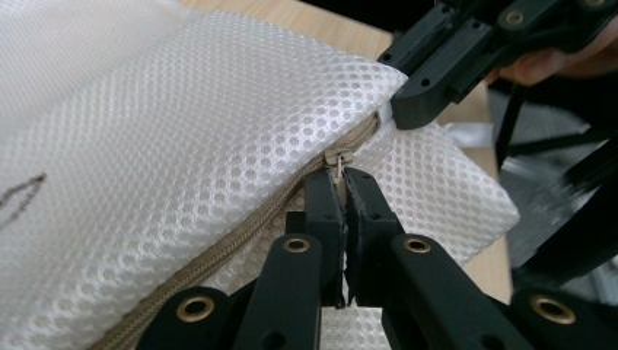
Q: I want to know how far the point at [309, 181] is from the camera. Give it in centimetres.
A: About 9.5cm
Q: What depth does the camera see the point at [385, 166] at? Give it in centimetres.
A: About 11.7cm
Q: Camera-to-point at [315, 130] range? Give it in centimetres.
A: About 10.5cm
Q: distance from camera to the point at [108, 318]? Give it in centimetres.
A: About 10.0cm
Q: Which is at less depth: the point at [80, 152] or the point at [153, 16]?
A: The point at [80, 152]
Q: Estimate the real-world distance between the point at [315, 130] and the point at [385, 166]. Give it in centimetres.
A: About 3.1cm
